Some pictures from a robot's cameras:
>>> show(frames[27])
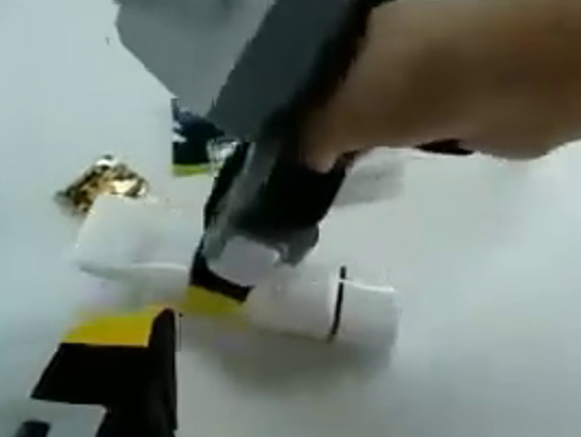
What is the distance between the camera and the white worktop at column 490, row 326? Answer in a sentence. As far as I can tell, the white worktop at column 490, row 326 is 25.5 centimeters from the camera.
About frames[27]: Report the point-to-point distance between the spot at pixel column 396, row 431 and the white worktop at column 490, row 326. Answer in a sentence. The estimated distance from the white worktop at column 490, row 326 to the spot at pixel column 396, row 431 is 8.9 centimeters.
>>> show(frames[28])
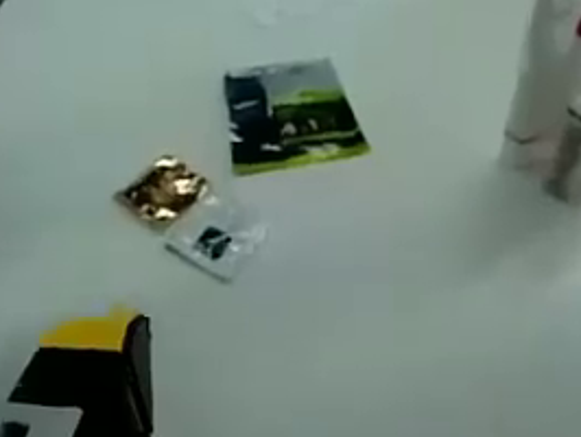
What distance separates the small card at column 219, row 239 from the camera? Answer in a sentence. The camera sees the small card at column 219, row 239 at a depth of 34.3 centimeters.
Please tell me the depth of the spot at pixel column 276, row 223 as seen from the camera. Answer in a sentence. The distance between the lens and the spot at pixel column 276, row 223 is 34.8 centimeters.
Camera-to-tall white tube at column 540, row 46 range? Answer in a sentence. In camera coordinates, the tall white tube at column 540, row 46 has a depth of 27.1 centimeters.
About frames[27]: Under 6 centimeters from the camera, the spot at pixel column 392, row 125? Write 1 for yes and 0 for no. 0
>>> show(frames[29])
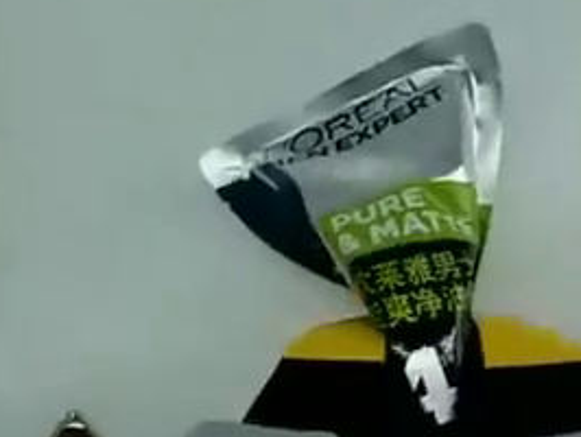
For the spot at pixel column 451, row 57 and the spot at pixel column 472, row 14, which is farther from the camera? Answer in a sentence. Of the spot at pixel column 451, row 57 and the spot at pixel column 472, row 14, the one farther from the camera is the spot at pixel column 472, row 14.
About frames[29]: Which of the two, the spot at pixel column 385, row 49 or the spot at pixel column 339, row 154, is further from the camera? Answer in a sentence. As for the spot at pixel column 385, row 49 and the spot at pixel column 339, row 154, the farther away is the spot at pixel column 385, row 49.
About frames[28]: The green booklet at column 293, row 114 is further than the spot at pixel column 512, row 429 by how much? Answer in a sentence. The difference in camera distance, the green booklet at column 293, row 114 minus the spot at pixel column 512, row 429, is 20.4 centimeters.
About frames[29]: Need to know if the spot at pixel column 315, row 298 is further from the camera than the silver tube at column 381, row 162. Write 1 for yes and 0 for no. 1
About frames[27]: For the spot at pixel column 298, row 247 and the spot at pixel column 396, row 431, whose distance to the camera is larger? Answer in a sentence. Seen from the camera, of the spot at pixel column 298, row 247 and the spot at pixel column 396, row 431 the further one is the spot at pixel column 396, row 431.
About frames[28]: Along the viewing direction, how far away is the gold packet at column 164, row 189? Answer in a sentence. The photo places the gold packet at column 164, row 189 at a depth of 37.9 centimeters.
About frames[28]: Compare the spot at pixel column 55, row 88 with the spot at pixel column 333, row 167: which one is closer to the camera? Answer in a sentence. Out of the spot at pixel column 55, row 88 and the spot at pixel column 333, row 167, closest to the camera is the spot at pixel column 333, row 167.
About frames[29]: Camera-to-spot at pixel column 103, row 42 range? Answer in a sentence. Looking through the camera, the spot at pixel column 103, row 42 is about 22.0 centimeters away.
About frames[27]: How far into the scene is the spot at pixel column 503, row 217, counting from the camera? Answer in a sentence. The spot at pixel column 503, row 217 appears at a camera distance of 31.6 centimeters.
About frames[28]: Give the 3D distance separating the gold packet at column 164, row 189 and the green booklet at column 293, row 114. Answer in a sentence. The estimated distance from the green booklet at column 293, row 114 to the gold packet at column 164, row 189 is 14.2 centimeters.
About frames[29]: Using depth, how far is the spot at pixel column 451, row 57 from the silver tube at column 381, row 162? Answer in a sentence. Measured point to point, the spot at pixel column 451, row 57 and the silver tube at column 381, row 162 are 4.4 centimeters apart.
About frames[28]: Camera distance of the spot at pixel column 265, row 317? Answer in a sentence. The distance between the lens and the spot at pixel column 265, row 317 is 29.8 centimeters.
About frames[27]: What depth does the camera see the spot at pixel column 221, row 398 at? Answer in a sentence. The depth of the spot at pixel column 221, row 398 is 23.7 centimeters.
